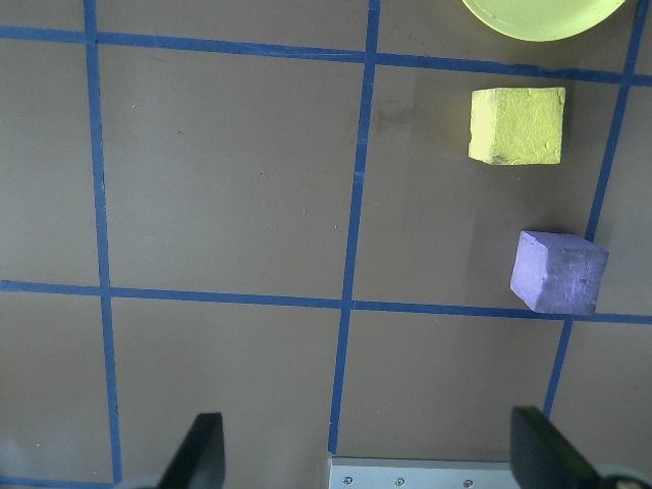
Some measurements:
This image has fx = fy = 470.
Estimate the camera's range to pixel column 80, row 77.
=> 41.4 centimeters.
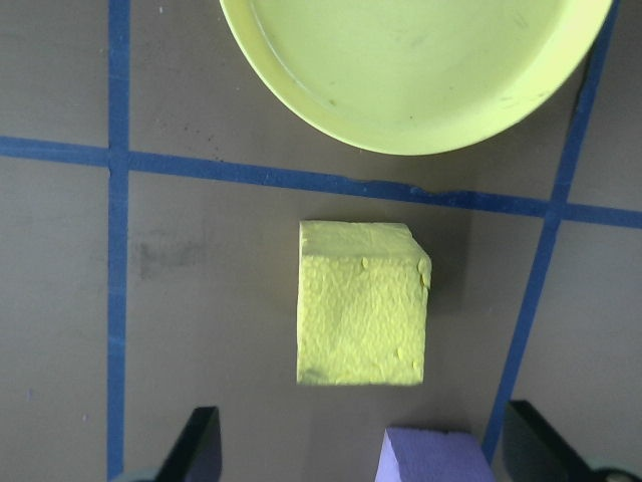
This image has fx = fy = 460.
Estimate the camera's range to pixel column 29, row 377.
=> 27.0 centimeters.
